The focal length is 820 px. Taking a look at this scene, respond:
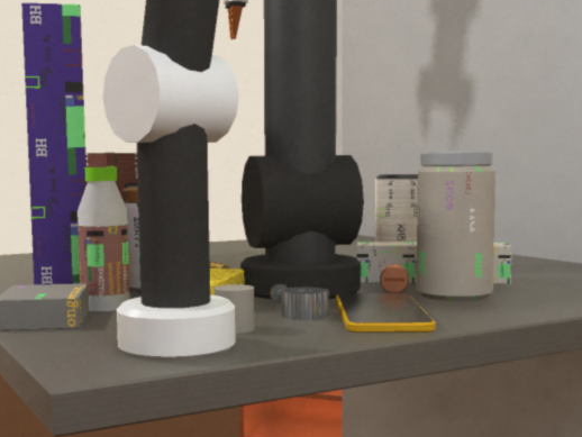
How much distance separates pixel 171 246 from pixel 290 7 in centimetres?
34.3

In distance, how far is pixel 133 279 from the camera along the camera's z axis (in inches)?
34.35

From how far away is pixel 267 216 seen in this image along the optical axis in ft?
2.686

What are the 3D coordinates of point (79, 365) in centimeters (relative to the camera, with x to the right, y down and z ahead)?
(-14.8, 10.3, 55.9)

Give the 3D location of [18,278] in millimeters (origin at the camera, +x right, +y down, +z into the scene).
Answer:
(-338, 74, 995)

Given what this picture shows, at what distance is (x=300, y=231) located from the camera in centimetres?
83.9

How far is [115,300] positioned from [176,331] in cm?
22.0

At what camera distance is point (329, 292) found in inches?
32.48

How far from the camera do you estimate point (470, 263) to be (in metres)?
0.806

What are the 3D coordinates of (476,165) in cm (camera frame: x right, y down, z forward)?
(18.0, -5.1, 80.6)

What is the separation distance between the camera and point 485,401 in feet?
4.156

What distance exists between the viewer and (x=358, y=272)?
86.2cm

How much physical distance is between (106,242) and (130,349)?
0.206m

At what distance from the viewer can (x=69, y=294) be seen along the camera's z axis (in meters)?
0.699

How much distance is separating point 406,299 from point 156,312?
29.1cm

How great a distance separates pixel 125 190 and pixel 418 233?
0.315 m

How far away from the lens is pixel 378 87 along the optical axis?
147.5 centimetres
